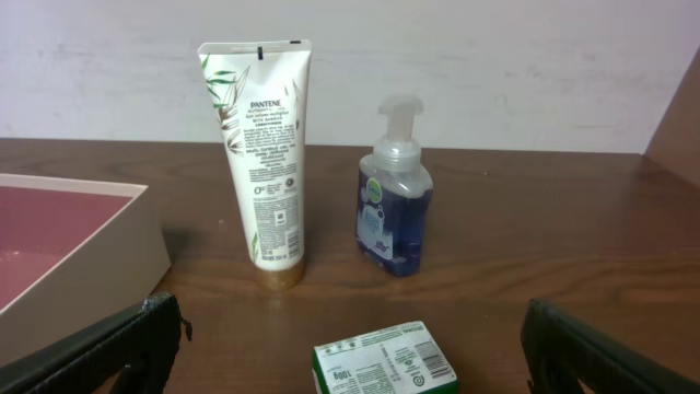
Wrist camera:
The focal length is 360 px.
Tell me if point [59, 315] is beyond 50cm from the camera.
No

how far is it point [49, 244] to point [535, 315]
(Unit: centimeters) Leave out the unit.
43.0

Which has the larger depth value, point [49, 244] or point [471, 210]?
point [471, 210]

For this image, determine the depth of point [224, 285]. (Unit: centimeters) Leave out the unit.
33.2

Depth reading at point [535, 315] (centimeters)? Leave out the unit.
8.8

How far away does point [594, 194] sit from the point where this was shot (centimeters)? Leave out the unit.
50.3

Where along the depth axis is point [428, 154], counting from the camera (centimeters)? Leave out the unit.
59.7

